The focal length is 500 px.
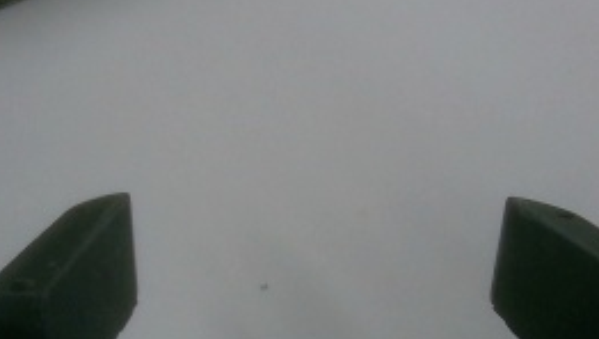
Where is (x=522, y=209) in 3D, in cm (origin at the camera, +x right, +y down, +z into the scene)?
(4.0, 0.7, 9.2)

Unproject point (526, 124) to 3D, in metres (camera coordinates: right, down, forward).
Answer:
(0.114, -0.022, 0.259)

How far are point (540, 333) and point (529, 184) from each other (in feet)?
0.534

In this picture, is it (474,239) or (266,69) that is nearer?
(474,239)

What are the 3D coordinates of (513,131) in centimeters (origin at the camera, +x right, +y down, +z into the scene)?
(10.6, -1.9, 25.5)

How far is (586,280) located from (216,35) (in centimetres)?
26.1

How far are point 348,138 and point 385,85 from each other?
4.5 centimetres

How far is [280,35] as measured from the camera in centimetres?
30.2

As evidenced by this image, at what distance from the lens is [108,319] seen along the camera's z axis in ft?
0.266

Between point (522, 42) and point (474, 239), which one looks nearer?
point (474, 239)

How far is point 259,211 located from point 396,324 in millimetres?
75

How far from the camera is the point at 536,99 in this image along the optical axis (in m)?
0.270

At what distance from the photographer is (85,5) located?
0.316 metres

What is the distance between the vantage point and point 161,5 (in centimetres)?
31.8

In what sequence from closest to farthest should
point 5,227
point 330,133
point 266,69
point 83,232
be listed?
point 83,232 → point 5,227 → point 330,133 → point 266,69

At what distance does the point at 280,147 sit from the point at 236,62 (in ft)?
0.226

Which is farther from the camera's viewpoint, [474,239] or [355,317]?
[474,239]

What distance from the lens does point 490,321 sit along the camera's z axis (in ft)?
0.634

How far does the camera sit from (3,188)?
0.743 ft

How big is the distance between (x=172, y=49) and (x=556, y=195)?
217 millimetres

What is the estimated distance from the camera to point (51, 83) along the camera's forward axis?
27.1cm

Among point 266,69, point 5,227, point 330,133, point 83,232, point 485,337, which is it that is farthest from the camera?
point 266,69

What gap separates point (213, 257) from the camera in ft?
0.679
